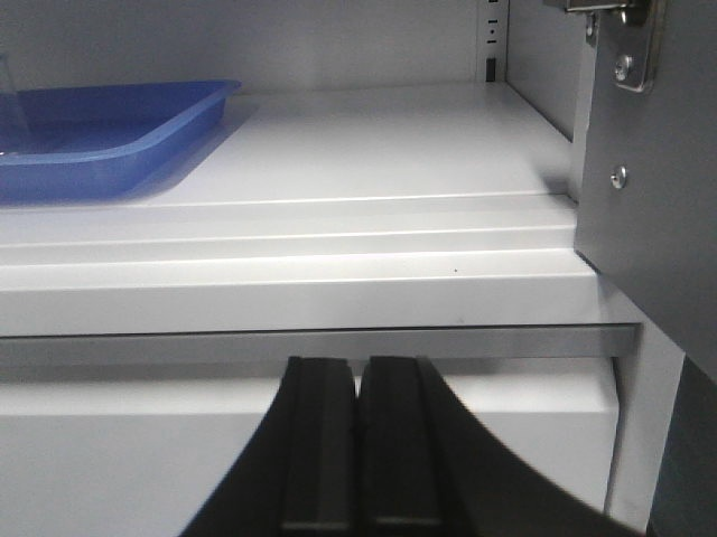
Is the spot at pixel column 110, row 410 at less than 20 cm from the camera? Answer yes or no.
no
Between the spot at pixel column 325, row 48 and the spot at pixel column 592, row 82, what's the distance? (in cm)
41.7 cm
distance from camera to the spot at pixel column 340, row 30? (in cm)
59.6 cm
The spot at pixel column 199, row 106 is how far from the camera? (in cm)
43.4 cm
Does the spot at pixel column 221, row 293 lie beyond 12 cm of the camera? Answer yes or no.
yes
Can you tell if the spot at pixel column 592, row 82 is closer to the camera than the spot at pixel column 425, row 190? Answer yes or no.
yes
Camera distance of the spot at pixel column 325, row 48? (in cm)
60.3 cm
